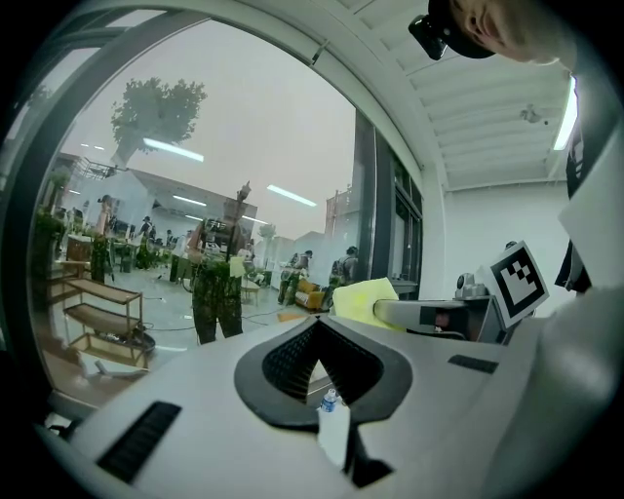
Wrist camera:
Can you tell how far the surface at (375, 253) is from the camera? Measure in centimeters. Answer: 90.7cm
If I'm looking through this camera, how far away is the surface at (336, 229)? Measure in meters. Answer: 1.010m
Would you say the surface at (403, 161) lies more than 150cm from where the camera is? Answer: nope
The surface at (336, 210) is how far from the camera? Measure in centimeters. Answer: 102.3cm
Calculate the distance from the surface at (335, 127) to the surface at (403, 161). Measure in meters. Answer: 0.643m
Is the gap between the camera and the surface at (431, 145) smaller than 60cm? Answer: nope
